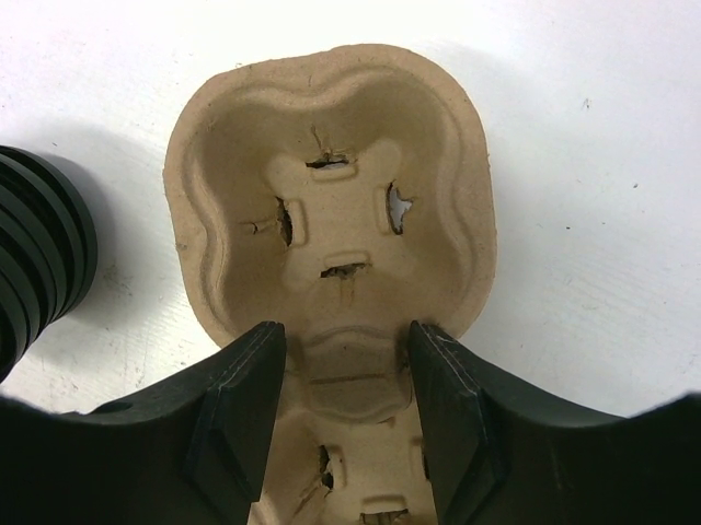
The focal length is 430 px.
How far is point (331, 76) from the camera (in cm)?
12.6
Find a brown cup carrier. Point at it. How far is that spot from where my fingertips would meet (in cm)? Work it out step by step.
Where the fingertips would meet: at (339, 315), depth: about 14.9 cm
Brown cup carrier: at (326, 174), depth: about 15.6 cm
Ahead = object depth - fingertip depth = 15.6 - 14.9 = 0.7 cm
Right of the fingertips: about -0.5 cm
Down from the fingertips: about -5.0 cm
Distance = sqrt(ahead^2 + right^2 + down^2) = sqrt(0.7^2 + (-0.5)^2 + (-5.0)^2) = 5.1 cm
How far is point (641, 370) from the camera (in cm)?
20.3
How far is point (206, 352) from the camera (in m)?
0.222
